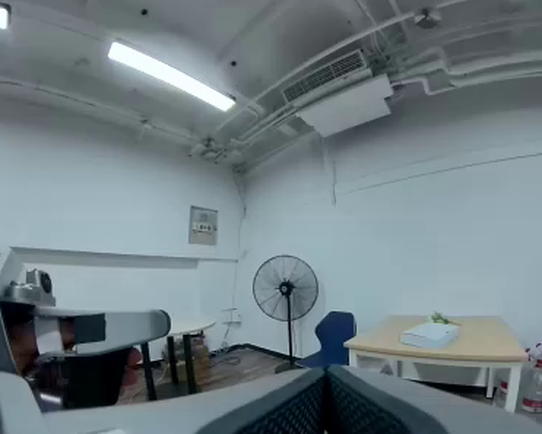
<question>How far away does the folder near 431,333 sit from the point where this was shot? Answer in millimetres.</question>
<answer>870</answer>
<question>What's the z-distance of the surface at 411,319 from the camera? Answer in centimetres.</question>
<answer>143.9</answer>
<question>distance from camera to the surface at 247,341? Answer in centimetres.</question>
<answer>316.9</answer>
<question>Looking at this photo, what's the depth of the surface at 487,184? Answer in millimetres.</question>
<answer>1339</answer>
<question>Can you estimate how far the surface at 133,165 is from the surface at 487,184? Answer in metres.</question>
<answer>3.866</answer>
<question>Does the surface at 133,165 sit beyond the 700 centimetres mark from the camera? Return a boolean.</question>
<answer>False</answer>
